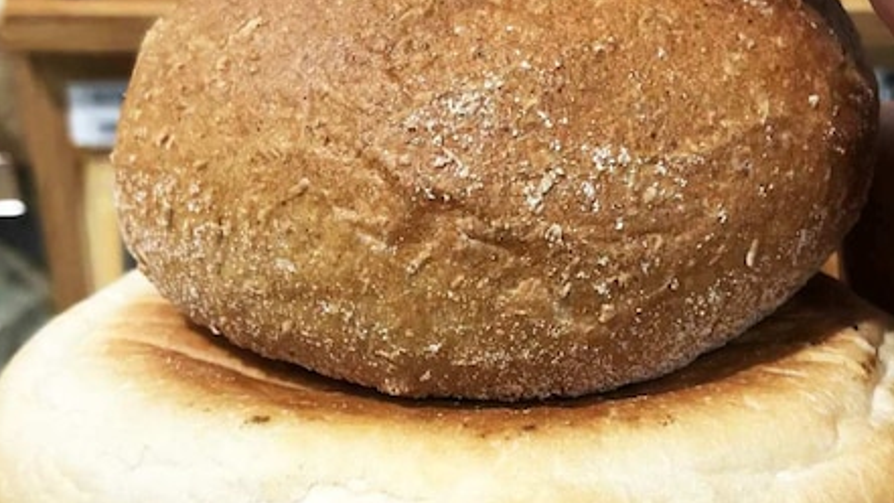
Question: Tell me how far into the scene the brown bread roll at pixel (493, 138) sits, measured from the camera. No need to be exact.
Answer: About 22 centimetres

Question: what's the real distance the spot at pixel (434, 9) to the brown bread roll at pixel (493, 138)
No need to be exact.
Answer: About 2 centimetres

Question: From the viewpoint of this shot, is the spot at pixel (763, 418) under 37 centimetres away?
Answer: Yes

